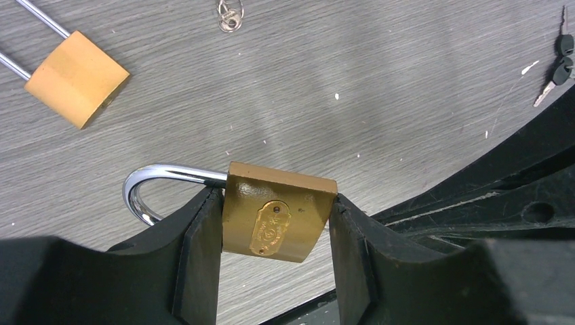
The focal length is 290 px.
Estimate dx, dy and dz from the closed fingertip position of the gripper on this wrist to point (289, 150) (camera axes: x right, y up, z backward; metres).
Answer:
(0.005, 0.030, -0.124)

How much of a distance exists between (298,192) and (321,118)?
0.518ft

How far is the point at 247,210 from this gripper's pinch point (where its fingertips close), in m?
0.02

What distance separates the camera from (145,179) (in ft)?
0.43

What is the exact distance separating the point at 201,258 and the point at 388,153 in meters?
0.25

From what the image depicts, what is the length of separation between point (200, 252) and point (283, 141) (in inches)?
7.24

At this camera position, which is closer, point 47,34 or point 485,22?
point 47,34

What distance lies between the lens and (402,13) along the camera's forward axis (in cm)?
27.9

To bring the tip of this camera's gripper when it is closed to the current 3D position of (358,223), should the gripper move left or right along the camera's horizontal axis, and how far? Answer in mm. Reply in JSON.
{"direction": "right", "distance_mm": 28}

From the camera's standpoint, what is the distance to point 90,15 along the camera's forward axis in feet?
0.71

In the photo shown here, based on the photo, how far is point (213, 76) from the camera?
0.25 metres

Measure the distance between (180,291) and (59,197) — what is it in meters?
0.22

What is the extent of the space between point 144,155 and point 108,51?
85mm

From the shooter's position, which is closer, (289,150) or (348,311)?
(348,311)

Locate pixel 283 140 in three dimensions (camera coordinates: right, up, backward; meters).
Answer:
(-0.003, 0.021, -0.270)

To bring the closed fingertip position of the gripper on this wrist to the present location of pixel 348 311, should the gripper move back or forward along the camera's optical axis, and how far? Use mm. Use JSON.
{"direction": "back", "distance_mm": 43}

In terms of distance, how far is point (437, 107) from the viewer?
0.31 m

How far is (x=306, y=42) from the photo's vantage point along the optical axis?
261 millimetres

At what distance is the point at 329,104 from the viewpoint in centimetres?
27.6

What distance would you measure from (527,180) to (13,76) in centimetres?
32.2

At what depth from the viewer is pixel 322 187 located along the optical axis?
0.431 feet

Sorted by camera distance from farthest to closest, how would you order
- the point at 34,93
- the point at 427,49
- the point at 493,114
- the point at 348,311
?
the point at 493,114, the point at 427,49, the point at 34,93, the point at 348,311

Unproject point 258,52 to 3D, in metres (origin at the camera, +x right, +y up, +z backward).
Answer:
(-0.025, 0.096, -0.252)

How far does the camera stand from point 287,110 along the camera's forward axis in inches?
10.51

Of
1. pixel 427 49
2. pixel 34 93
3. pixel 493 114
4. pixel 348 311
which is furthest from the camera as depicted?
pixel 493 114

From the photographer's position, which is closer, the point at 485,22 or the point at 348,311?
the point at 348,311

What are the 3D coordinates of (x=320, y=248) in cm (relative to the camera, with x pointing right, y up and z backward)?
(3.3, -8.7, -29.7)
